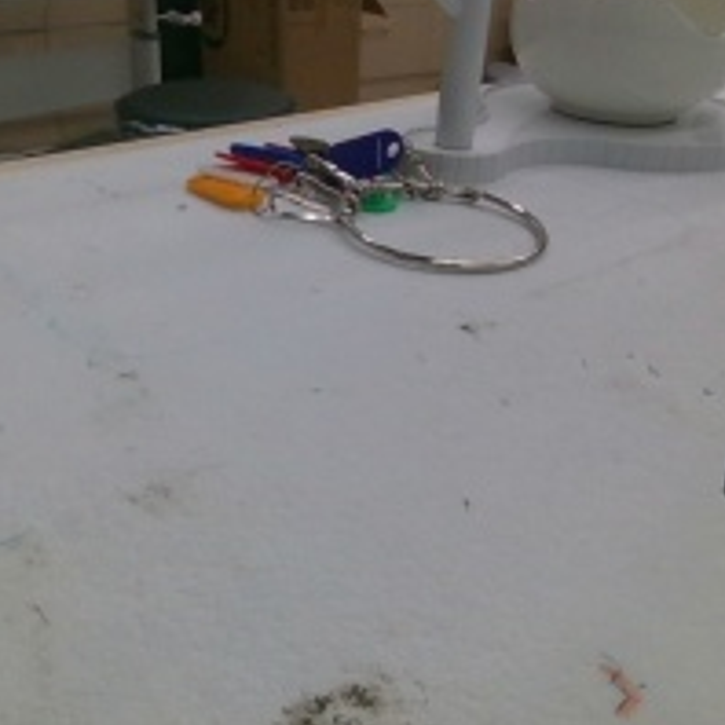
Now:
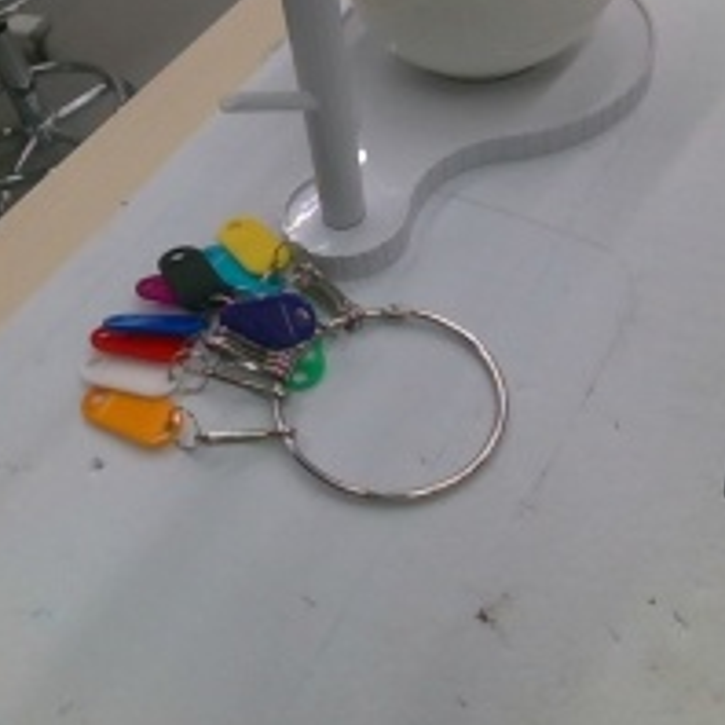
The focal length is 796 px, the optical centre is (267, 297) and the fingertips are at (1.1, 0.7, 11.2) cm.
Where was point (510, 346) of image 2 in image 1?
[566, 229]
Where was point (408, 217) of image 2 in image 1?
[506, 153]
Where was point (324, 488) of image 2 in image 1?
[362, 250]
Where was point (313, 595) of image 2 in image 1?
[322, 286]
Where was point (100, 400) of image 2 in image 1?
[202, 181]
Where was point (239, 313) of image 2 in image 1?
[340, 149]
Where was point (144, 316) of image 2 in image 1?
[261, 152]
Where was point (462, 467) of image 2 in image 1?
[489, 262]
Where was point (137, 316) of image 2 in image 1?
[255, 144]
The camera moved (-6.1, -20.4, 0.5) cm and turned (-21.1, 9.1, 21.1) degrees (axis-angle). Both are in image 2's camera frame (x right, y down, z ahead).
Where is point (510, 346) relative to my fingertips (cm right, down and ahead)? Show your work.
In image 1: (566, 229)
Lens distortion: small
Corrected for the turn = (566, 229) rotated by (21.1, -9.1, -21.1) degrees = (355, -168)
Parallax in y = -168 - 346 = -514 px
Pixels from centre = -168 - 297 = -465 px
Depth = (focal length · move down - pixels from centre · move ahead) / parallax = (796 · (-20.4) - (-465) · 0.5) / (-514) = (-16238.4 - (-232.5)) / (-514) = -16005.9 / (-514) = 31.1 cm
Right of the camera = (x - centre x) · depth / focal length = (510 - 267) · 31.1 / 796 = 9.5 cm
Down from the camera = (y - centre y) · depth / focal length = (346 - 297) · 31.1 / 796 = 1.9 cm
Offset = (right, down, depth) - fingertips = (9.5, 1.9, 31.1) - (1.1, 0.7, 11.2) = (8.4, 1.2, 19.9) cm
Is that point where the fingertips would close? no
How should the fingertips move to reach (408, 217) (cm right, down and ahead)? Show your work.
In image 1: (506, 153)
Lens distortion: small
Corrected for the turn = (506, 153) rotated by (21.1, -9.1, -21.1) degrees = (268, -240)
Parallax in y = -240 - 217 = -457 px
Pixels from centre = -240 - 297 = -537 px
Depth = (focal length · move down - pixels from centre · move ahead) / parallax = (796 · (-20.4) - (-537) · 0.5) / (-457) = (-16238.4 - (-268.5)) / (-457) = -15969.9 / (-457) = 34.9 cm
Right of the camera = (x - centre x) · depth / focal length = (408 - 267) · 34.9 / 796 = 6.2 cm
Down from the camera = (y - centre y) · depth / focal length = (217 - 297) · 34.9 / 796 = -3.5 cm
Offset = (right, down, depth) - fingertips = (6.2, -3.5, 34.9) - (1.1, 0.7, 11.2) = (5.1, -4.2, 23.7) cm
Is that point where the fingertips would close? no
